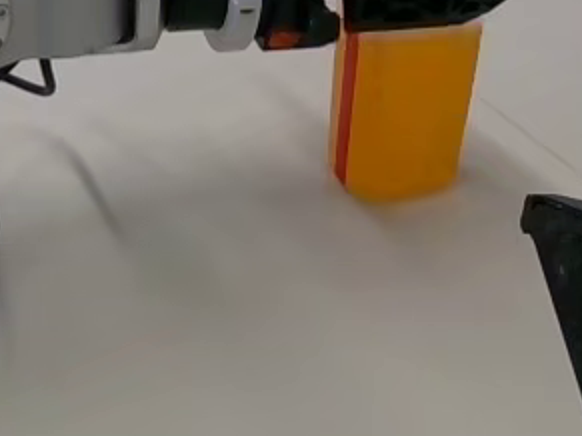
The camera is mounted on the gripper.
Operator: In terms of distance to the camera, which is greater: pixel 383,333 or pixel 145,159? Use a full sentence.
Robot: When pixel 383,333 and pixel 145,159 are compared by camera distance, the farther is pixel 145,159.
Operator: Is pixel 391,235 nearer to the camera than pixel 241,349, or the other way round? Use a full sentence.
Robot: Weighing pixel 241,349 against pixel 391,235 for camera distance, the nearer is pixel 241,349.
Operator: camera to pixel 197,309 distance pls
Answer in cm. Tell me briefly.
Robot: The camera depth at pixel 197,309 is 30.6 cm.
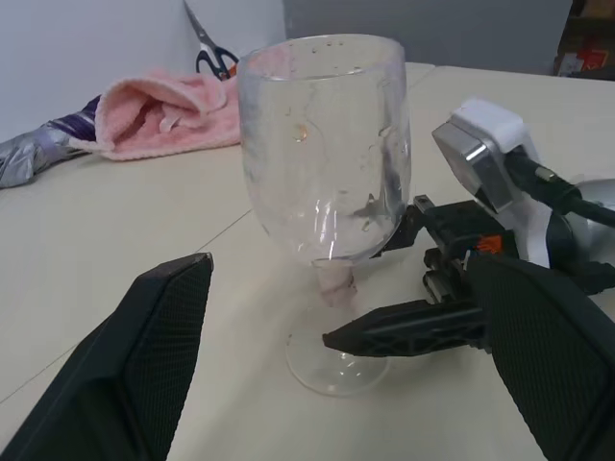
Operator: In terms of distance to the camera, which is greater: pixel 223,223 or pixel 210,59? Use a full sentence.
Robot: When pixel 223,223 and pixel 210,59 are compared by camera distance, the farther is pixel 210,59.
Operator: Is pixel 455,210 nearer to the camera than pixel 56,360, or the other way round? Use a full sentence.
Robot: Weighing pixel 56,360 against pixel 455,210 for camera distance, the nearer is pixel 455,210.
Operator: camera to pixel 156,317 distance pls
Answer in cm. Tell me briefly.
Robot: The camera depth at pixel 156,317 is 6.8 cm.
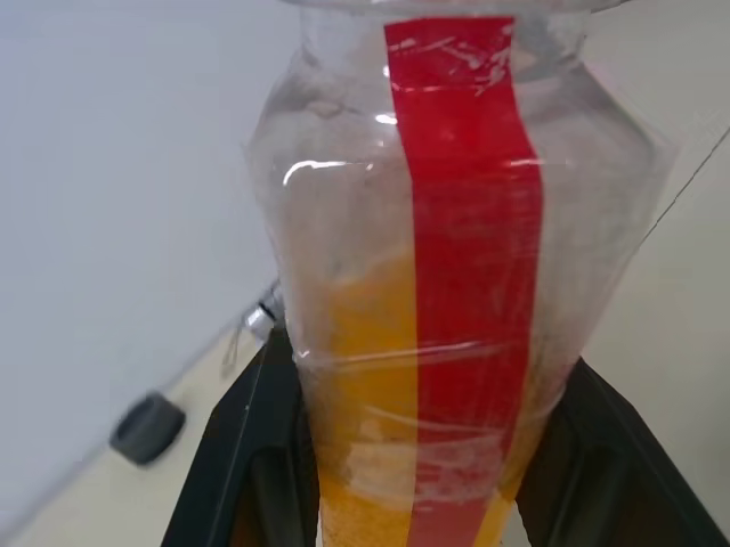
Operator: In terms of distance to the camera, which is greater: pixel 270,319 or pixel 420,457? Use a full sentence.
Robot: When pixel 270,319 and pixel 420,457 are compared by camera distance, the farther is pixel 270,319.
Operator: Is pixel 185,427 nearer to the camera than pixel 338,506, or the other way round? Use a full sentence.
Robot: Weighing pixel 338,506 against pixel 185,427 for camera distance, the nearer is pixel 338,506.
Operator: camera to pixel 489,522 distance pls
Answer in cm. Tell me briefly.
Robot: The camera depth at pixel 489,522 is 7.1 cm.
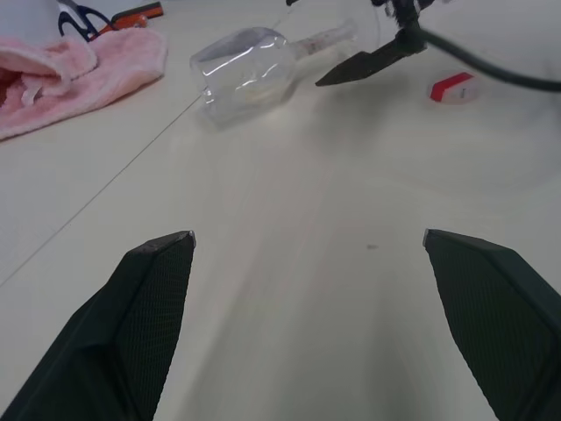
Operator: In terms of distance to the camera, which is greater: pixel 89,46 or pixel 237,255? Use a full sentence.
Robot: When pixel 89,46 and pixel 237,255 are compared by camera distance, the farther is pixel 89,46.
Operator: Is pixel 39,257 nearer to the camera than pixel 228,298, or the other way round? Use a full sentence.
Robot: Weighing pixel 228,298 against pixel 39,257 for camera distance, the nearer is pixel 228,298.
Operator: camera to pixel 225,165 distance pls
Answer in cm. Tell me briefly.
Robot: The camera depth at pixel 225,165 is 27.9 cm.
